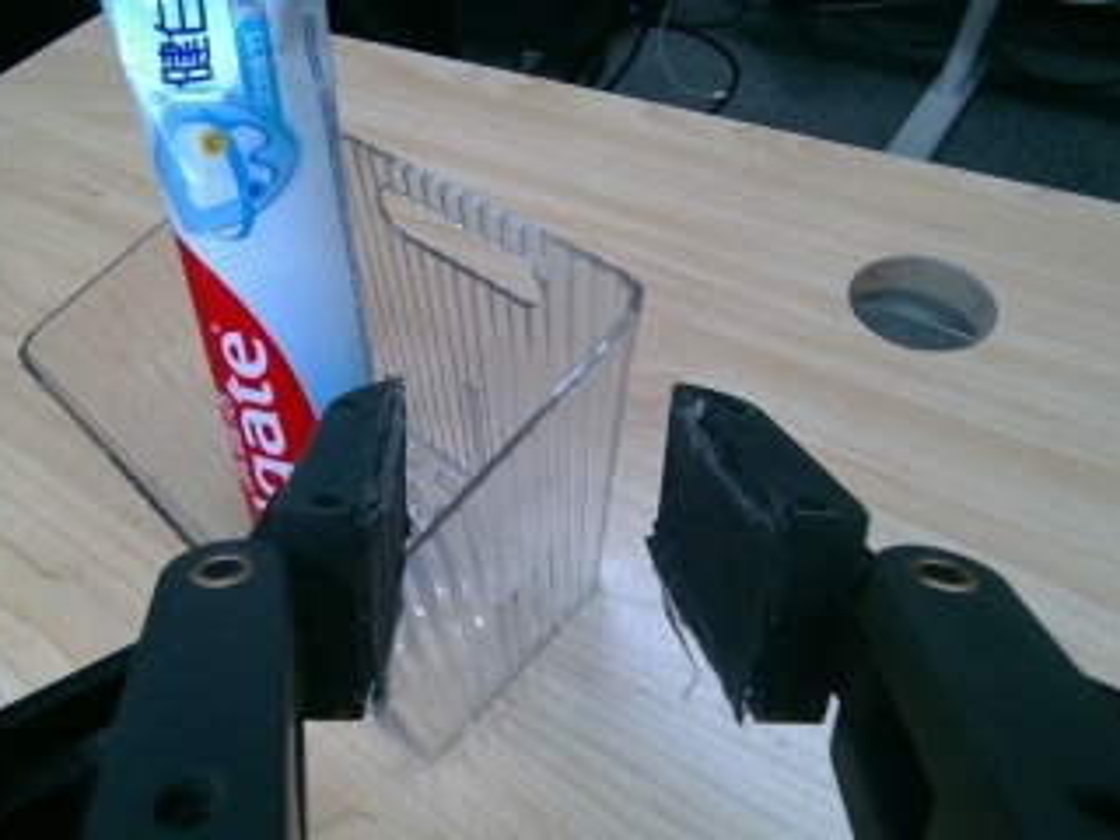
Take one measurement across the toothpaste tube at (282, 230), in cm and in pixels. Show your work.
Real size: about 3.6 cm
Edges: (183, 259), (344, 213)
Size in the image = sqrt((344 - 183)^2 + (259 - 213)^2) = 167 px
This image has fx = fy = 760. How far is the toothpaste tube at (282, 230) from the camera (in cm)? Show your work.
Distance from the camera = focal length * real size / size in the image = 760 * 3.6 / 167 = 16.4 cm
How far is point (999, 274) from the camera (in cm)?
28.4
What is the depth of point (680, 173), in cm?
34.3
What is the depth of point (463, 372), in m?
0.214
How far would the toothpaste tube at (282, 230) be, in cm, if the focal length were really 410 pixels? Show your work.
Distance from the camera = focal length * real size / size in the image = 410 * 3.6 / 167 = 8.8 cm
